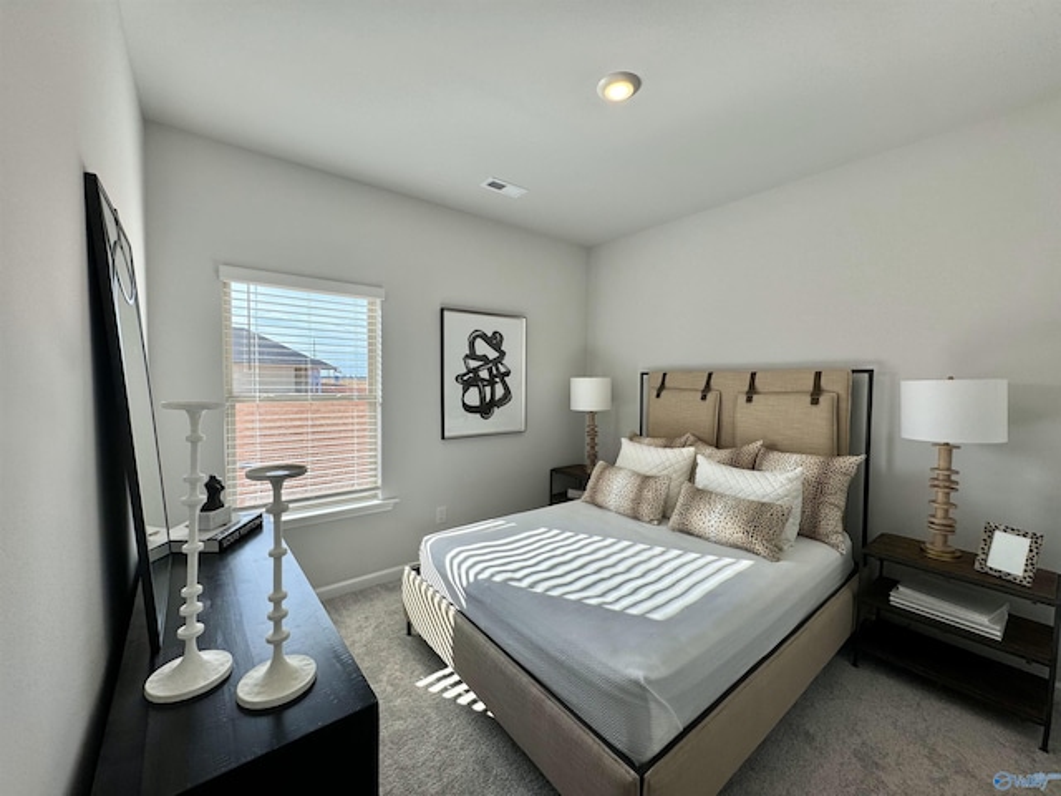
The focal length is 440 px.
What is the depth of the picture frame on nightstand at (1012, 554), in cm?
200.0
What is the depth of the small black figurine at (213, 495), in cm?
195.3
